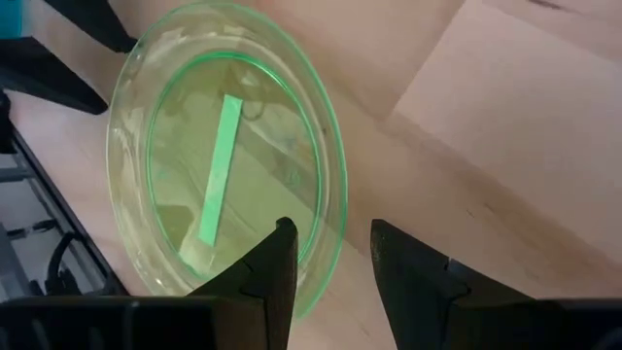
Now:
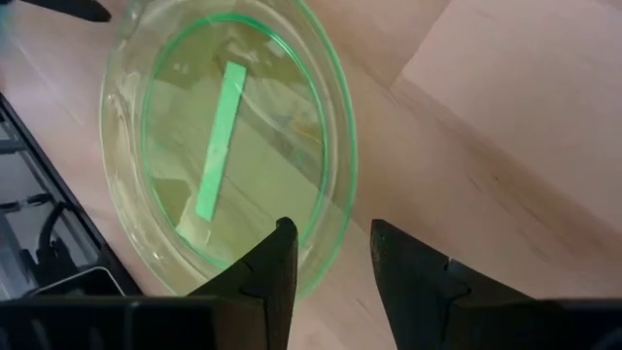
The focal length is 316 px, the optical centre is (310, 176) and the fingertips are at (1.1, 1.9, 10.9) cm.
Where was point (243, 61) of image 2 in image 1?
[241, 94]
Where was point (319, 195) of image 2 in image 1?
[315, 219]
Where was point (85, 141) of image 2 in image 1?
[92, 171]
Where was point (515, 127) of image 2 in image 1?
[507, 160]
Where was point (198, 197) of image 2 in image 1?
[201, 223]
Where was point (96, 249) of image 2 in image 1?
[103, 277]
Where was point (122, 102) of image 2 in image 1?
[128, 136]
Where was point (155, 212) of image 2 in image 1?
[158, 238]
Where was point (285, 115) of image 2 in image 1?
[280, 143]
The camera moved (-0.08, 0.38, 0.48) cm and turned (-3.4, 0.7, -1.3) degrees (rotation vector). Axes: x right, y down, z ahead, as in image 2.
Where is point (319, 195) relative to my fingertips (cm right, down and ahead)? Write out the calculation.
Match in image 1: (315, 219)
Lens distortion: small
With the camera's turn undone = (315, 219) rotated by (3.4, -0.7, 1.3) degrees = (310, 200)
Disparity in x = 310 − 319 = -9 px, too small to triangulate
Depth ≈ 13.1 cm
Right of the camera = (x − centre x) × depth ÷ focal length = (319 − 310) × 13.1 ÷ 316 = 0.4 cm
Down from the camera = (y − centre y) × depth ÷ focal length = (195 − 176) × 13.1 ÷ 316 = 0.8 cm
From the fingertips = (right, down, depth) − fingertips = (0.4, 0.8, 13.1) − (1.1, 1.9, 10.9) = (-0.7, -1.1, 2.2) cm
Between the fingers? no
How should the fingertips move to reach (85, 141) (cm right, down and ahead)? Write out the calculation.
Match in image 1: (92, 171)
Lens distortion: small
With the camera's turn undone = (92, 171) rotated by (3.4, -0.7, 1.3) degrees = (86, 147)
Disparity in y = 147 − 141 = 6 px, too small to triangulate
Depth ≈ 22.4 cm
Right of the camera ≈ -16.2 cm
Down from the camera ≈ -2.5 cm
From the fingertips = (right, down, depth) − fingertips = (-16.2, -2.5, 22.4) − (1.1, 1.9, 10.9) = (-17.3, -4.4, 11.5) cm
Between the fingers? no
